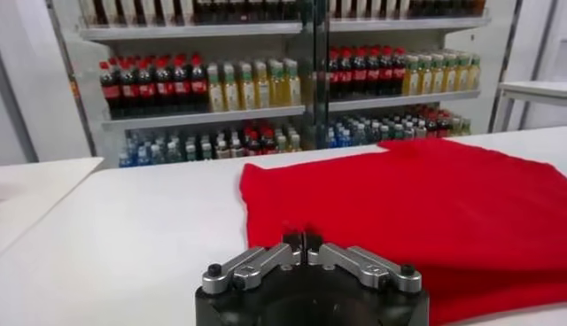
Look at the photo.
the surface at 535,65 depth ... 89.7 inches
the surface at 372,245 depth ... 13.3 inches
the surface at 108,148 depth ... 53.7 inches
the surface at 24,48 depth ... 64.1 inches
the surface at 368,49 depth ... 57.3 inches
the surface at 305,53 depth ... 51.7 inches
